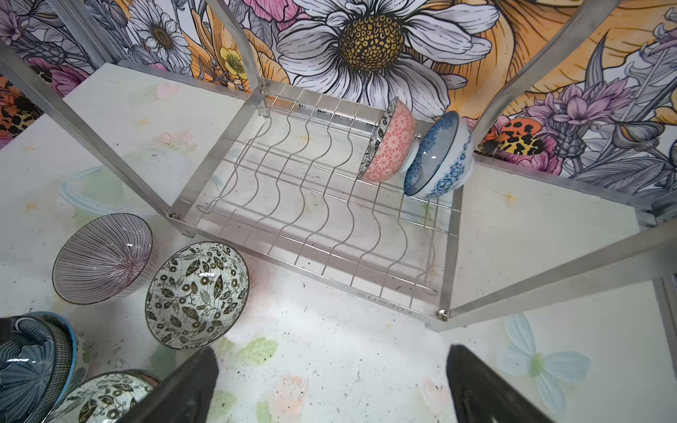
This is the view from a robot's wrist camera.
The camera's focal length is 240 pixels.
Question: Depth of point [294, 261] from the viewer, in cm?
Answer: Maybe 35.2 cm.

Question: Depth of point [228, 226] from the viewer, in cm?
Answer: Maybe 37.7 cm.

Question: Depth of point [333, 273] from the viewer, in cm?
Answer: Maybe 34.6 cm.

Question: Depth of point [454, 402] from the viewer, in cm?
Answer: Maybe 8.5 cm.

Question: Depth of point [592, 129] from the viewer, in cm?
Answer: Maybe 37.0 cm.

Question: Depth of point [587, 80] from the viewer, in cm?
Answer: Maybe 32.3 cm.

